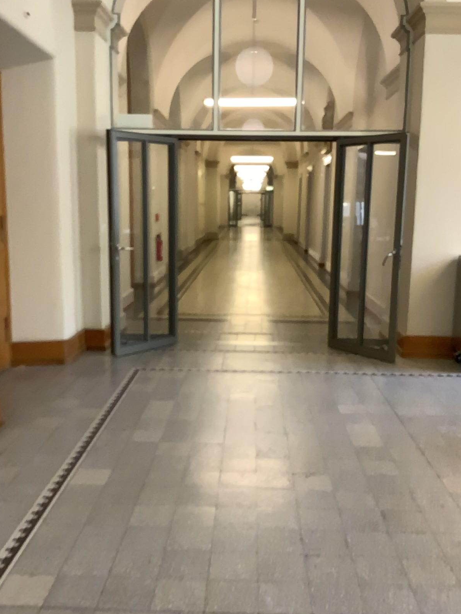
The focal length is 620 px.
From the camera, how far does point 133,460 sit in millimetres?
3615

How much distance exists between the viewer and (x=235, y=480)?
3.37m

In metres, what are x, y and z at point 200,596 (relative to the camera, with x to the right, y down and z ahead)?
(-0.11, 1.10, 2.39)

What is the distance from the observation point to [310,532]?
2842mm

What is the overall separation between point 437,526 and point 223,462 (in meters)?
1.22

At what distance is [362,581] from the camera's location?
2474 mm

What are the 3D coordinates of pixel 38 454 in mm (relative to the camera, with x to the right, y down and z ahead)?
(-1126, 866, 3663)

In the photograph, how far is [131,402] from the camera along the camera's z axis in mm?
4612

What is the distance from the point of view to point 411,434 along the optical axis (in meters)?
4.03

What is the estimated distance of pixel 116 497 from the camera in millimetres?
3161

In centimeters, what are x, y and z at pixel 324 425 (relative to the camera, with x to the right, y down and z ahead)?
(63, 80, 418)

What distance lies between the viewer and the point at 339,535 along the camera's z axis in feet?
9.25

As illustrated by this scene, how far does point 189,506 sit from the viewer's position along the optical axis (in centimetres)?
308
